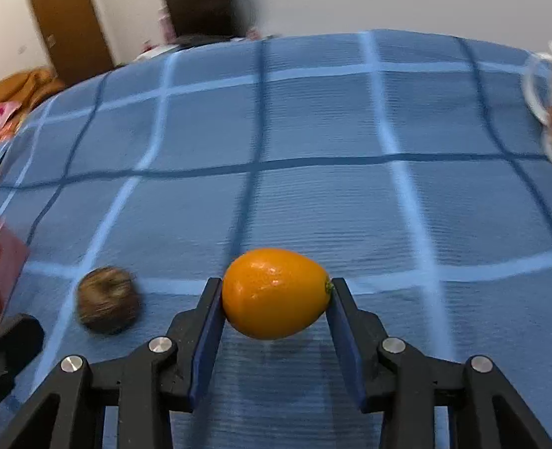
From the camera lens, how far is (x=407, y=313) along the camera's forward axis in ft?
0.426

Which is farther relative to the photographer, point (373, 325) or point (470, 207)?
point (470, 207)

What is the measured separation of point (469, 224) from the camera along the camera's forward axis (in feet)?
0.516

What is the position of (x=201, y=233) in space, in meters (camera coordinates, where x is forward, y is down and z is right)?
(0.191, 0.006, -0.047)

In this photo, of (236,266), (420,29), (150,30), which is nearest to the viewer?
(236,266)

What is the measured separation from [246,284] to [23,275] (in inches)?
8.47

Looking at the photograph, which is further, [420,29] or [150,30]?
[150,30]

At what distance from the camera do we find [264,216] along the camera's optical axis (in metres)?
0.192

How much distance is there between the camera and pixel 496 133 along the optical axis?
21.3 centimetres

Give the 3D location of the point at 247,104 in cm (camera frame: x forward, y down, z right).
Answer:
(26.5, -11.0, -2.7)

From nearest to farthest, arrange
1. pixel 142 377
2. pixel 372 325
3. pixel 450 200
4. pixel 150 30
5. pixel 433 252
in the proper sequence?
pixel 142 377 < pixel 372 325 < pixel 433 252 < pixel 450 200 < pixel 150 30

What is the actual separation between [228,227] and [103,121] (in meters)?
0.225

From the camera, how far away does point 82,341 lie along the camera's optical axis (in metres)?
0.143

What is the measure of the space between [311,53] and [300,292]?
245 millimetres

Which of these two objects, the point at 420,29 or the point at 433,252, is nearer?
the point at 433,252

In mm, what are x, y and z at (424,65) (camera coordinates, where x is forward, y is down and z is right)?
(232, -146, 139)

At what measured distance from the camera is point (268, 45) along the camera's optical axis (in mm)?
268

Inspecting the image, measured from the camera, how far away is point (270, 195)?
0.204 metres

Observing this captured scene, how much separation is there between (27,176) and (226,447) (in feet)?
1.225

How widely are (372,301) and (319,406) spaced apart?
0.182ft

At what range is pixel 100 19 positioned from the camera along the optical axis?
2.940 m

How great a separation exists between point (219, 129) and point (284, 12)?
143.8 centimetres

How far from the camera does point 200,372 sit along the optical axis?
7.5cm
